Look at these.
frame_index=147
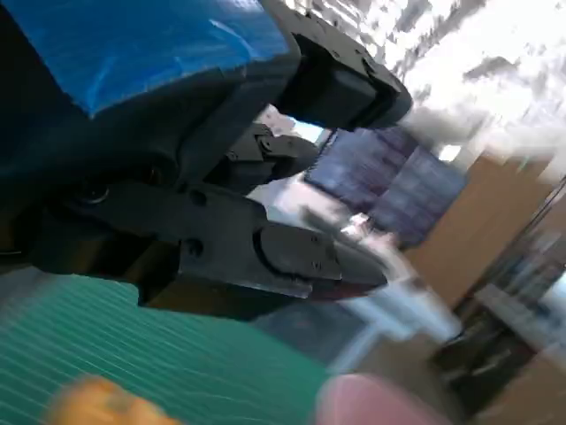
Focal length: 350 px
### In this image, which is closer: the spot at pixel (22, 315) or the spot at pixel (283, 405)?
the spot at pixel (22, 315)

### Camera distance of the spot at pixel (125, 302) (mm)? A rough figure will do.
356 millimeters

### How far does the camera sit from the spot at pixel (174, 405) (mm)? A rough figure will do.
283 millimeters

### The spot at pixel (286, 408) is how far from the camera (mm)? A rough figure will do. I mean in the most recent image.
366 millimeters

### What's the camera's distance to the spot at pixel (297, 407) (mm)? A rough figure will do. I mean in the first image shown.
378 millimeters

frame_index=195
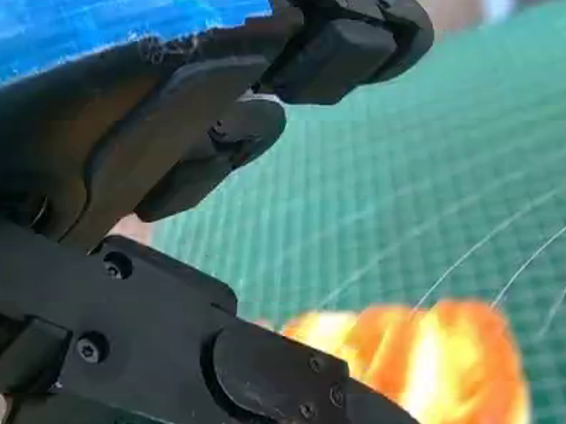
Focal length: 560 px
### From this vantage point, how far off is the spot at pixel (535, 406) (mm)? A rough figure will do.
190 millimeters

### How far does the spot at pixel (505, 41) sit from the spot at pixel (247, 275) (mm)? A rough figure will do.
211 millimeters

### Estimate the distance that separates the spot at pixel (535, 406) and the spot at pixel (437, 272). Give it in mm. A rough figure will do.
72 millimeters

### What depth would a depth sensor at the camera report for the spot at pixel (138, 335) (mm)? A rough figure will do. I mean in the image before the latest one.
327 millimeters

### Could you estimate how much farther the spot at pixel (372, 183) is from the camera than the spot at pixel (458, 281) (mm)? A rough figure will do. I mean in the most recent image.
66 millimeters

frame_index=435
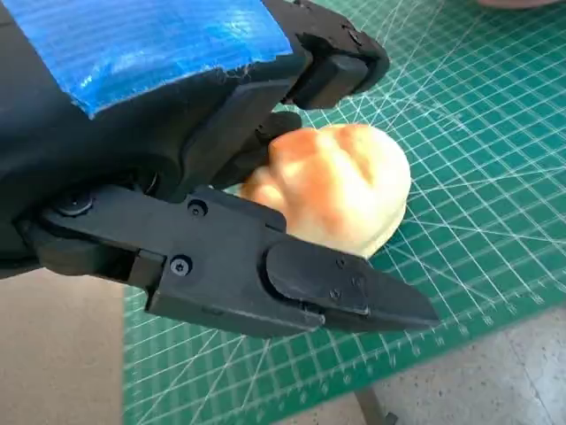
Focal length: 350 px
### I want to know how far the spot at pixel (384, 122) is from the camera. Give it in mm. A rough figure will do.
201 millimeters

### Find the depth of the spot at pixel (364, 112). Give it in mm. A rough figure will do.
212 millimeters

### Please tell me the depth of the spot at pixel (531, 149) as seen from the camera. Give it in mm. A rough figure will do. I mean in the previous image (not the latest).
277 millimeters

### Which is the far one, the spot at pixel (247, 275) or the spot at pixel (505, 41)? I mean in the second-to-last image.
the spot at pixel (505, 41)

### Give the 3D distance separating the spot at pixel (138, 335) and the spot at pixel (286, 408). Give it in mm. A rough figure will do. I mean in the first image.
173 millimeters

